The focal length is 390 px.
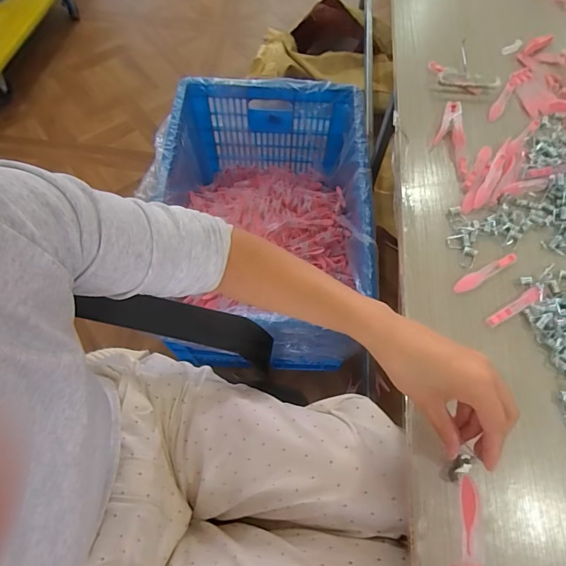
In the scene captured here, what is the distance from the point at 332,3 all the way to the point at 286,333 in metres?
1.374

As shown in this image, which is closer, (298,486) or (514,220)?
(298,486)

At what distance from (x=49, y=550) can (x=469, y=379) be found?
0.999 ft

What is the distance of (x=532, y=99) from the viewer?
1.732ft

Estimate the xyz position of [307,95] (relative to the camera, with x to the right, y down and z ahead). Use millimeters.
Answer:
(66, -497, 1042)

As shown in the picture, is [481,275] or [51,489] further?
[481,275]

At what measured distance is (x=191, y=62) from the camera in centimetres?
185.9

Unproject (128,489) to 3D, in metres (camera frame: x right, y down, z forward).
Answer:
(-0.155, 0.206, 0.393)

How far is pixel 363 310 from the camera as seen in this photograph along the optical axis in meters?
0.315

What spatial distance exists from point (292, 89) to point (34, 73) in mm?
1186

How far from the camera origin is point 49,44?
1.671 m

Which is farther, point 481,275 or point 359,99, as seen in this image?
point 359,99

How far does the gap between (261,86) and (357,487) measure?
1.001m

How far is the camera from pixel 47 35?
1697 millimetres

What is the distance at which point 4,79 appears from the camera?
149.4 cm

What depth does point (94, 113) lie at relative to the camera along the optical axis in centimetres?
157.8

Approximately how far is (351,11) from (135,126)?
0.944m

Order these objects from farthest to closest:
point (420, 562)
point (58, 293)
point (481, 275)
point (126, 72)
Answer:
point (126, 72)
point (481, 275)
point (420, 562)
point (58, 293)

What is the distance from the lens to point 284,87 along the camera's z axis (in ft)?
3.426

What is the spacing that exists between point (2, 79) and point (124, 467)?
1.725 meters

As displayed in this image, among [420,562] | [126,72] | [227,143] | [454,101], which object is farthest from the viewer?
[126,72]

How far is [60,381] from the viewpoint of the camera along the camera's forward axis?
0.839 ft

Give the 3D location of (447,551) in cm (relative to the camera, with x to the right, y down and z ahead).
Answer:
(12.5, 20.4, 29.9)
